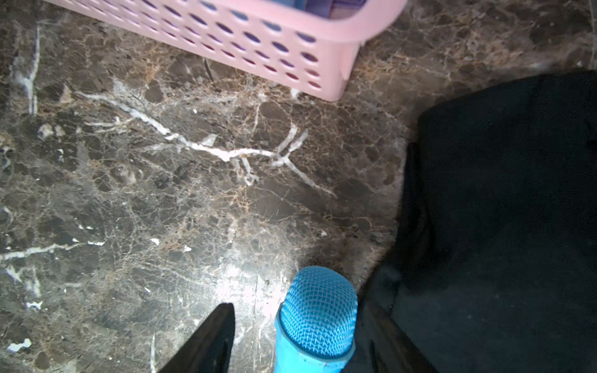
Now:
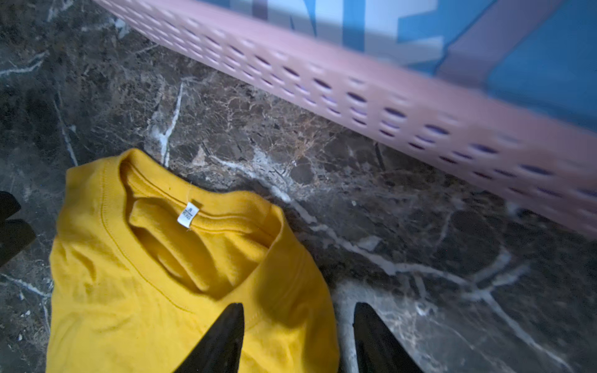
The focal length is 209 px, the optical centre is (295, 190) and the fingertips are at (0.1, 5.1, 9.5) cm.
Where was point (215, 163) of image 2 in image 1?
[81, 98]
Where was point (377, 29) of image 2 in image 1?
out of view
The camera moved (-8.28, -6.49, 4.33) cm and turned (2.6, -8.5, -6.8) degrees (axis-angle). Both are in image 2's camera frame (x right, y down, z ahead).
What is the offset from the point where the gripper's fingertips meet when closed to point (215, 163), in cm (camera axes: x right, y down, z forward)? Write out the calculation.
Match in image 1: (81, 98)
Lens distortion: small
Without the rotation = (81, 98) rotated by (-2.6, 8.5, 6.8) degrees = (149, 100)
Shift in x = 149 - 215 = -66 px
Pixels from centre = 149 - 295 = -146 px
Depth = (focal length * move right - pixels from centre * move ahead) / shift = (209 * (-8.28) - (-146) * 4.33) / (-66) = (-1730.52 - (-632.18)) / (-66) = -1098.34 / (-66) = 16.6 cm
Right of the camera ≈ -6.4 cm
Down from the camera ≈ -2.0 cm
Offset = (right, down, depth) - fingertips = (-6.4, -2.0, 16.6) - (0.1, 5.1, 9.5) = (-6.5, -7.1, 7.1) cm
Between the fingers? no
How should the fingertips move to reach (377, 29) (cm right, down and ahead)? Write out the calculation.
Match in image 1: out of view, so can't triangulate
Depth by eye ≈ 7.8 cm
Right of the camera ≈ 3.1 cm
Down from the camera ≈ -5.6 cm
Offset = (right, down, depth) - fingertips = (3.1, -5.6, 7.8) - (0.1, 5.1, 9.5) = (3.0, -10.7, -1.7) cm
Between the fingers? no
